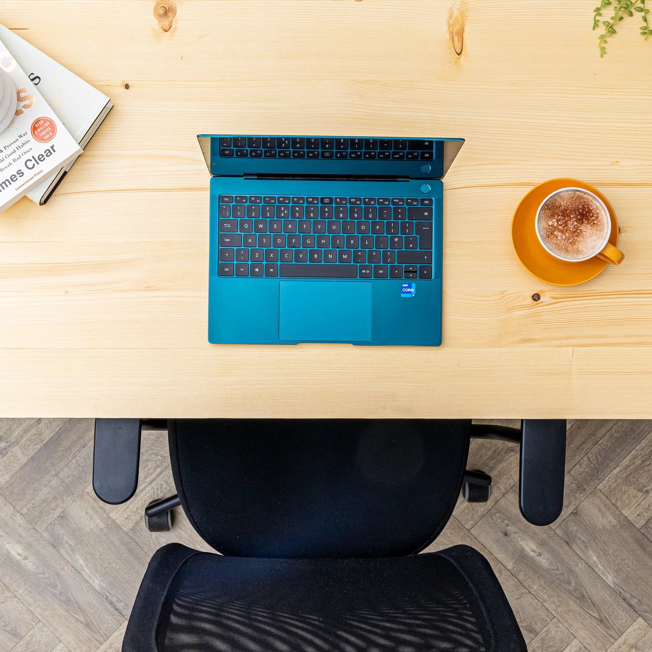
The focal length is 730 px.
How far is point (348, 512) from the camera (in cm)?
113.5
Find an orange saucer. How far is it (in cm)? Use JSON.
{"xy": [535, 249], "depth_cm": 94.9}
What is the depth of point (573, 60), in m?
0.973
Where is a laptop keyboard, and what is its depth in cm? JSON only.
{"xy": [325, 236], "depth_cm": 95.4}
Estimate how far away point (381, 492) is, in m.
1.137
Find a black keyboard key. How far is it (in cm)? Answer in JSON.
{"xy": [319, 271], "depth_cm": 95.4}
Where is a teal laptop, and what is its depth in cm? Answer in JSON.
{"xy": [327, 240], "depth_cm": 95.4}
